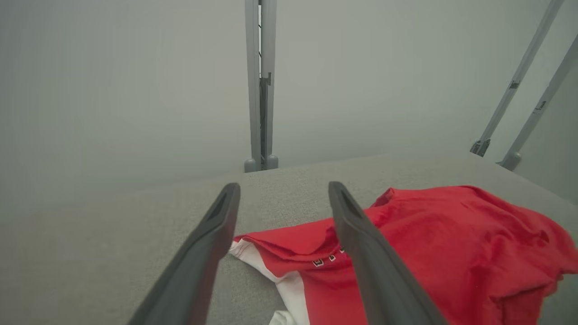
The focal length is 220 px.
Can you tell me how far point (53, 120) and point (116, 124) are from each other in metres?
0.136

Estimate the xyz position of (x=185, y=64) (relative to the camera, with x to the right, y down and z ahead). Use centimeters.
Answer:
(-25.3, -26.4, 53.2)

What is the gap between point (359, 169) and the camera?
1.552 ft

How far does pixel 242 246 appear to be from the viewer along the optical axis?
0.267m

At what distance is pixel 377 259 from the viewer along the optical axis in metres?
0.065

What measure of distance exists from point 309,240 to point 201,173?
0.559m

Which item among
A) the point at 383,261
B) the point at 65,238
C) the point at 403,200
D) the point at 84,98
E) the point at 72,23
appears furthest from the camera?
the point at 84,98

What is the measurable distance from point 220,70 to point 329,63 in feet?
1.008

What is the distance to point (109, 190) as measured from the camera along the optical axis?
2.103 feet

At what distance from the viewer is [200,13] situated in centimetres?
48.6

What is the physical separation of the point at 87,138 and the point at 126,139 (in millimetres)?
90

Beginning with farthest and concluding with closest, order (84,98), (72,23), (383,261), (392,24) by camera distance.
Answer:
(392,24) > (84,98) > (72,23) > (383,261)

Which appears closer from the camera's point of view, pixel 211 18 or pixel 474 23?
pixel 211 18

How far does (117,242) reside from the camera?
11.18 inches

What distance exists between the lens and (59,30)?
427 millimetres

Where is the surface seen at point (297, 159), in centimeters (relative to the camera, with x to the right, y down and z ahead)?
(2.9, -4.8, 79.9)

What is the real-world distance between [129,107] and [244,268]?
1.740 feet

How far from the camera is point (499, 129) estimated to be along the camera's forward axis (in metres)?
0.990

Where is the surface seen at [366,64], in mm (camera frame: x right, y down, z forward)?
(236, -332, 673)

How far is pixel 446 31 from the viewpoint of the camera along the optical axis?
680 millimetres

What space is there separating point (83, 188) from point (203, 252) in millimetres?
793

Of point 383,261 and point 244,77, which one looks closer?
point 383,261

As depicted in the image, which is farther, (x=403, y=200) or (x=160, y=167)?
(x=160, y=167)
